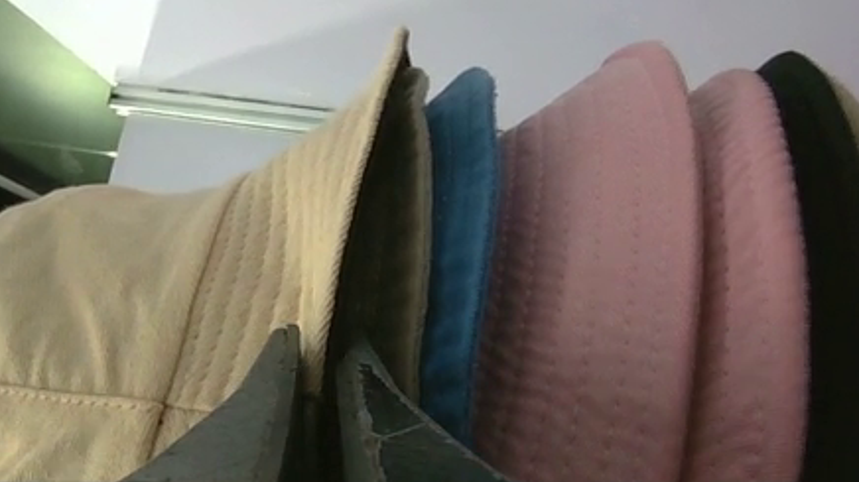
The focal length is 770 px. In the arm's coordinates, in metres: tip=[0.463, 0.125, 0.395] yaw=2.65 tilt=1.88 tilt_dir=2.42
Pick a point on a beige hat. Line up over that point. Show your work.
Beige hat: pixel (105, 311)
Going straight down, the gripper lands at: (513, 396)
Error right in the image ~ 0.014 m, ignoring height (the point only appears left of the landing spot because of the viewpoint)
Error up in the image ~ 0.016 m
Image right, in the arm's axes = (cos(yaw), sin(yaw)) = (cos(2.65), sin(2.65)) = (-0.882, 0.472)
Image up, in the arm's axes = (-sin(yaw), cos(yaw)) = (-0.472, -0.882)
Move = error right * image right + error up * image up = 0.014 * (-0.882, 0.472) + 0.016 * (-0.472, -0.882) = (-0.020, -0.008) m
Goal = tip + move = (0.463, 0.125) + (-0.020, -0.008) = (0.443, 0.117) m
Distance to move = sqrt((-0.020)**2 + (-0.008)**2) = 0.022 m
Lined up to begin with (within 0.02 m)? 0.022 >= 0.02, so no
